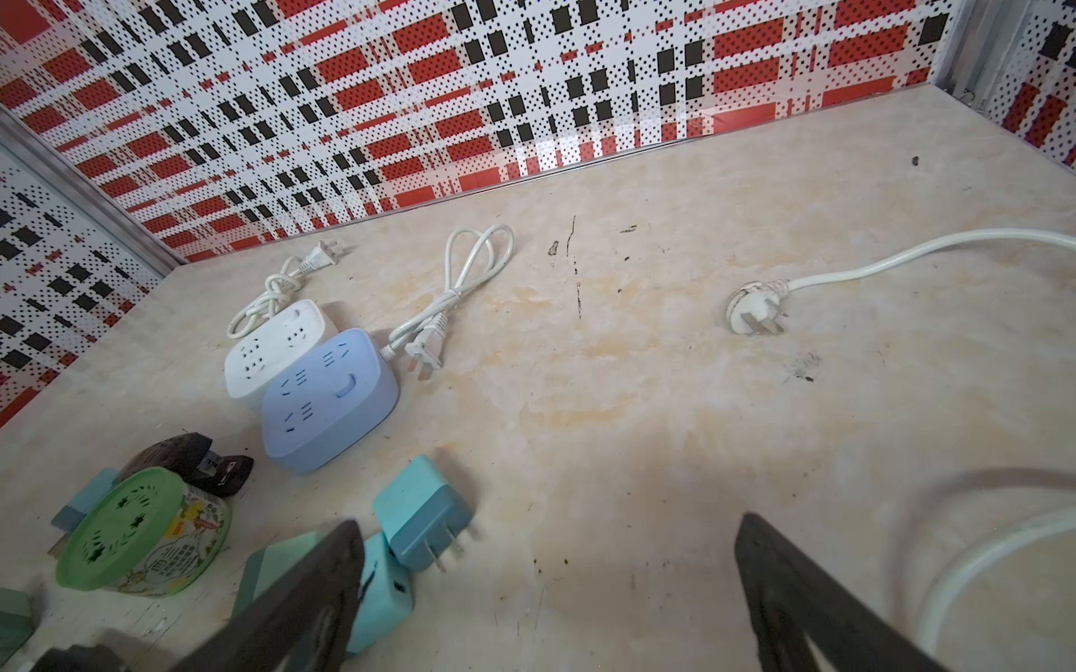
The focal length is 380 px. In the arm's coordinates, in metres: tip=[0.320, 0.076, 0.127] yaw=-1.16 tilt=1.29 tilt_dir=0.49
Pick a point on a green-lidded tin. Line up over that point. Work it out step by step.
Green-lidded tin: at (139, 530)
Where the gripper would land: (612, 634)
Offset right in the picture ≈ -0.276 m
Offset up in the picture ≈ 0.056 m
Picture right, in the arm's axes = (cos(yaw), sin(yaw)) = (cos(-1.16), sin(-1.16)) = (0.399, -0.917)
Picture up, in the arm's axes = (-sin(yaw), cos(yaw)) = (0.917, 0.399)
Move = offset right × picture right + offset up × picture up = -0.276 × (0.399, -0.917) + 0.056 × (0.917, 0.399) = (-0.059, 0.275) m
New position = tip + move = (0.320, 0.076) + (-0.059, 0.275) = (0.261, 0.351) m
Distance to move = √((-0.059)² + 0.275²) = 0.281 m
Lined up to begin with (within 0.02 m)? 0.281 ≥ 0.02, so no
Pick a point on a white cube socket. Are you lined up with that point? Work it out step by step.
White cube socket: at (279, 349)
Where the gripper would land: (612, 634)
Offset right in the picture ≈ -0.279 m
Offset up in the picture ≈ 0.212 m
Picture right, in the arm's axes = (cos(yaw), sin(yaw)) = (cos(-1.16), sin(-1.16)) = (0.399, -0.917)
Picture up, in the arm's axes = (-sin(yaw), cos(yaw)) = (0.917, 0.399)
Move = offset right × picture right + offset up × picture up = -0.279 × (0.399, -0.917) + 0.212 × (0.917, 0.399) = (0.083, 0.340) m
New position = tip + move = (0.320, 0.076) + (0.083, 0.340) = (0.403, 0.416) m
Distance to move = √(0.083² + 0.340²) = 0.350 m
Lined up (within 0.02 m)? 0.350 ≥ 0.02, so no
